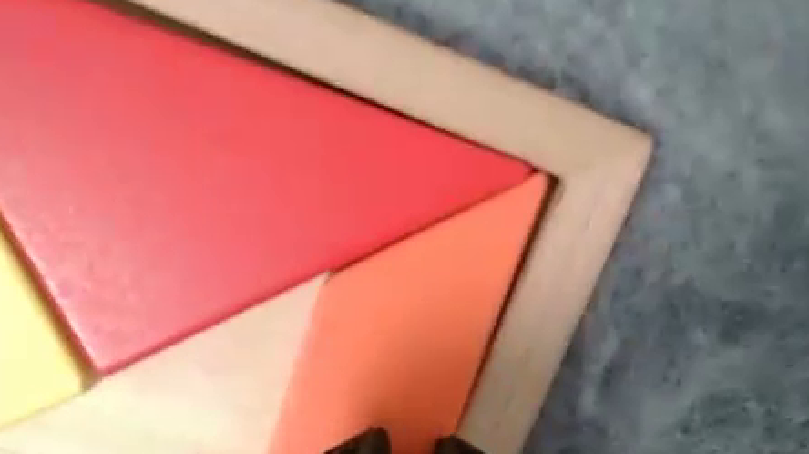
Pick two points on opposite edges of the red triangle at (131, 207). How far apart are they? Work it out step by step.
Real span ≈ 4.9 cm
Endpoints: (80, 346), (193, 40)
Span in pixels = √((193 − 80)² + (346 − 40)²) = 326 px
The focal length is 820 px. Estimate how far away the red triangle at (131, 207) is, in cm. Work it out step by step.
Depth = focal length × real span ÷ span in pixels = 820 × 4.9 ÷ 326 = 12.3 cm
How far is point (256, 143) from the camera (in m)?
0.12
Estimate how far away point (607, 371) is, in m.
0.13
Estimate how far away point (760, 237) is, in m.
0.13
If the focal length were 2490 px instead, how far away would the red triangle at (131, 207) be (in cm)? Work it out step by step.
Depth = focal length × real span ÷ span in pixels = 2490 × 4.9 ÷ 326 = 37.4 cm
